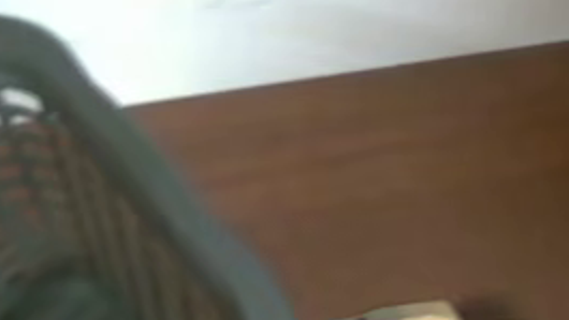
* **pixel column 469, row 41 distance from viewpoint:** 733 mm.
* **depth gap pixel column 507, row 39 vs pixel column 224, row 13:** 108 mm.
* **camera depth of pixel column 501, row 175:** 667 mm.
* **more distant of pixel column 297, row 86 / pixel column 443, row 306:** Pixel column 297, row 86.
